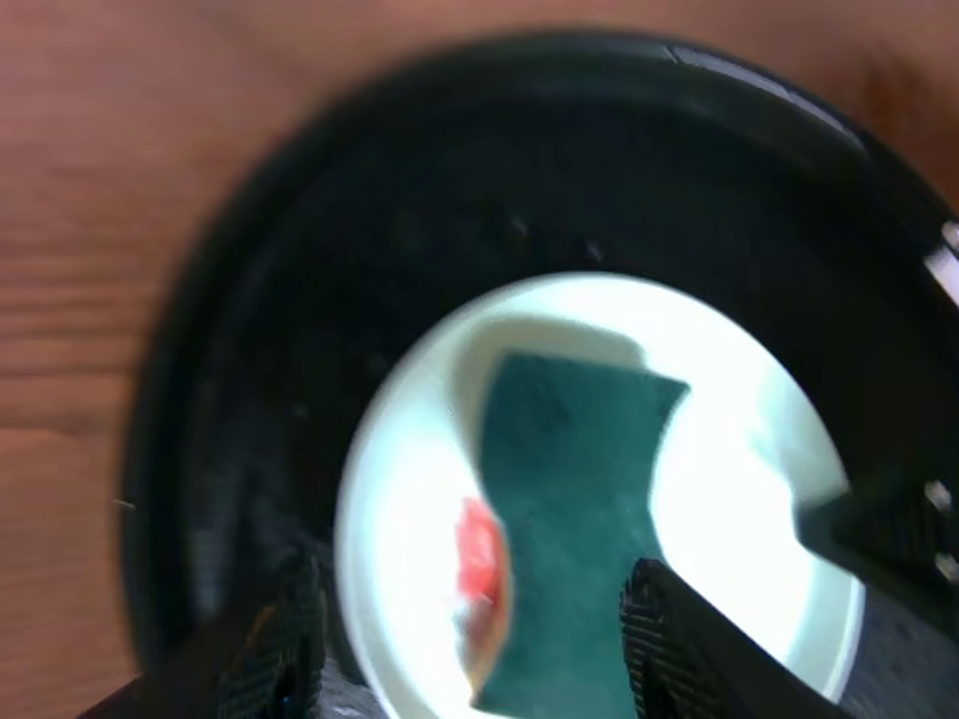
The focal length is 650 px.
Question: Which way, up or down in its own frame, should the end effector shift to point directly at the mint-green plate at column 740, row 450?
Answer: down

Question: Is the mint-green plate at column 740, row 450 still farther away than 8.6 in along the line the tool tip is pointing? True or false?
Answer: false

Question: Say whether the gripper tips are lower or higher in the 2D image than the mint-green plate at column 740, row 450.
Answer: lower

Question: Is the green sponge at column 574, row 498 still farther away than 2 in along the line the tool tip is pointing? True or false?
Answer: true

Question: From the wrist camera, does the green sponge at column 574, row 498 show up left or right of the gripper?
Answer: right

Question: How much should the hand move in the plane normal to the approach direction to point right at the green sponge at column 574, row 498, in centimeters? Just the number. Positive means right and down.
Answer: [+3.5, +7.2]

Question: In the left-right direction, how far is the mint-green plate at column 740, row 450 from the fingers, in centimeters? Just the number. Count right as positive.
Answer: +10.6

